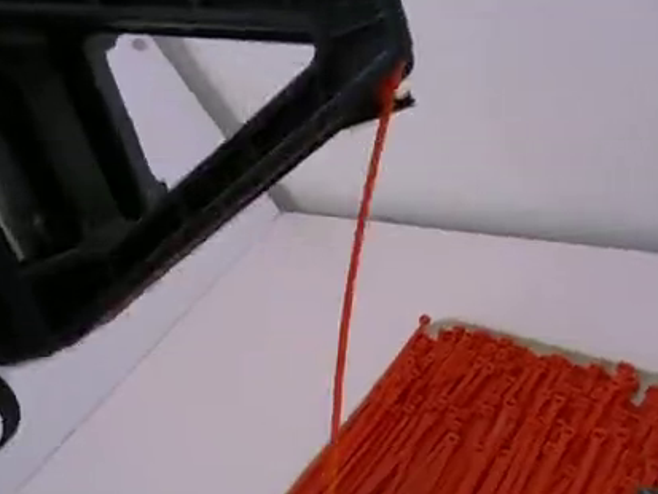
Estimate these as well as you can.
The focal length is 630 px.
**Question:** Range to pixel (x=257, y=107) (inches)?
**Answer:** 33.1 inches

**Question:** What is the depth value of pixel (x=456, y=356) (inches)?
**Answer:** 20.6 inches

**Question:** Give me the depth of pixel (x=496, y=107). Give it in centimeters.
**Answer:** 55.5 centimeters

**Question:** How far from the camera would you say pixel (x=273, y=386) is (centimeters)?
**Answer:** 63.8 centimeters

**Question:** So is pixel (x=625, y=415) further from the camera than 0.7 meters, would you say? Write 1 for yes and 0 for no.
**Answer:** 0

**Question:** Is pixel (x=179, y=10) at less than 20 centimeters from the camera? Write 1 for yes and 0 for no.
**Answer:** 1

